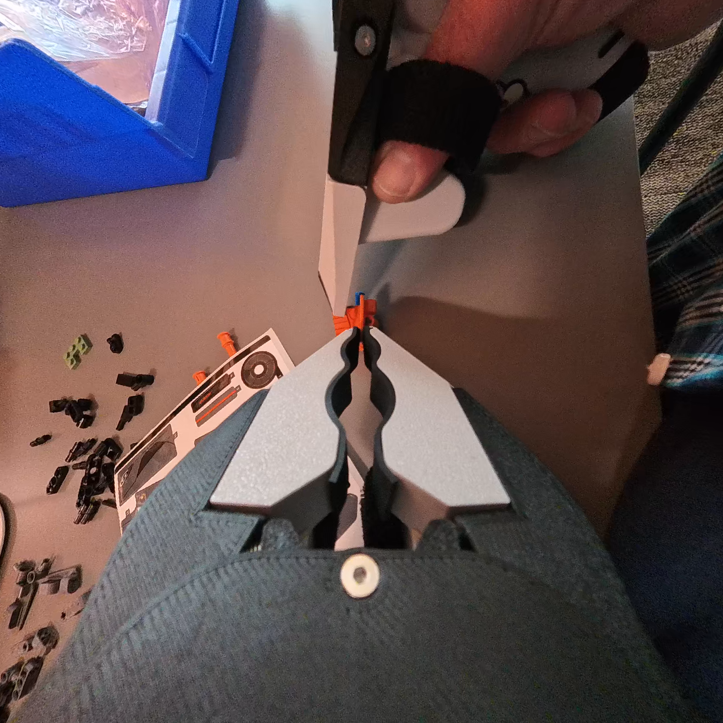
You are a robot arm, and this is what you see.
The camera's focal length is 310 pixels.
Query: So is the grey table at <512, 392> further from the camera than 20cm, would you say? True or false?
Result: false
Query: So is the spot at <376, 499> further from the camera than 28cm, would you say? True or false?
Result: false
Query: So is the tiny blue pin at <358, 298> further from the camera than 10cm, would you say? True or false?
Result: true
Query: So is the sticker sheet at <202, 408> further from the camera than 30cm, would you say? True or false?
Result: false
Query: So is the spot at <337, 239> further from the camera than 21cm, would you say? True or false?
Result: false
